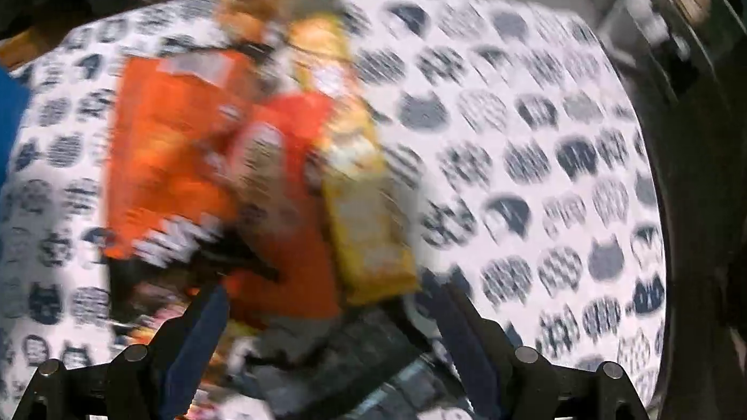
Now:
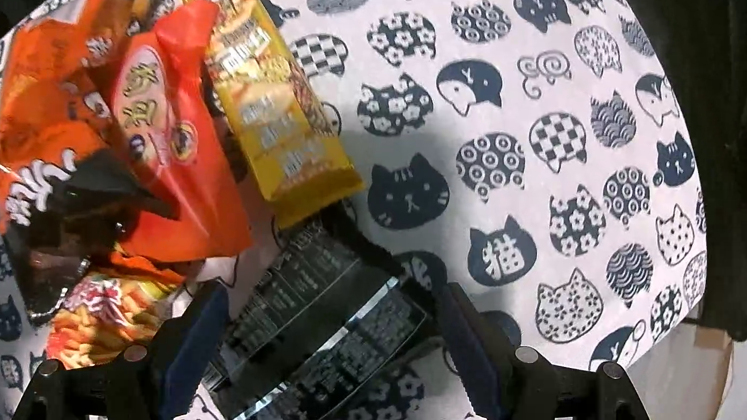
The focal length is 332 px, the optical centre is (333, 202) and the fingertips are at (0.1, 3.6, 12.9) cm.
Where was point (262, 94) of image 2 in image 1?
[356, 196]
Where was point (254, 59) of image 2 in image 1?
[354, 164]
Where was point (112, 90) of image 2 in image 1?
[230, 153]
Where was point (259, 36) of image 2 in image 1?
[361, 143]
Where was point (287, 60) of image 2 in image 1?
[382, 174]
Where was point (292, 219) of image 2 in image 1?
[362, 299]
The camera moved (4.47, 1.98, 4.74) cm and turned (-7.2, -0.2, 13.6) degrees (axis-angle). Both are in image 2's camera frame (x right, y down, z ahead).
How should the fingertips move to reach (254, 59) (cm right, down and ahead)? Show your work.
In image 1: (354, 164)
Lens distortion: too large to triangulate
Estimated depth ≈ 14.8 cm
Right of the camera ≈ -3.9 cm
Down from the camera ≈ -7.0 cm
From the fingertips = (right, down, depth) - fingertips = (-3.9, -7.0, 14.8) - (0.1, 3.6, 12.9) = (-4.0, -10.6, 1.9) cm
Between the fingers? no
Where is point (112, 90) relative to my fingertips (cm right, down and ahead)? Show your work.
In image 1: (230, 153)
Lens distortion: too large to triangulate
Estimated depth ≈ 13.5 cm
Right of the camera ≈ -11.3 cm
Down from the camera ≈ -5.8 cm
From the fingertips = (right, down, depth) - fingertips = (-11.3, -5.8, 13.5) - (0.1, 3.6, 12.9) = (-11.4, -9.4, 0.6) cm
Between the fingers? no
